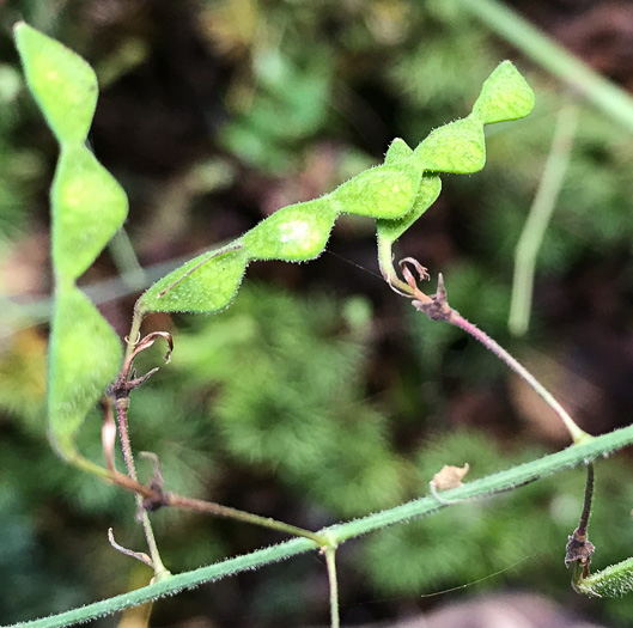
The depth of the curled dried tip at pixel (129, 552) is 2 in.
The camera's distance to the curved seed pod at pixel (72, 238) comes out to 2 in.
The depth at point (395, 187) is 2 in.
Point (266, 245) is at a depth of 2 in.
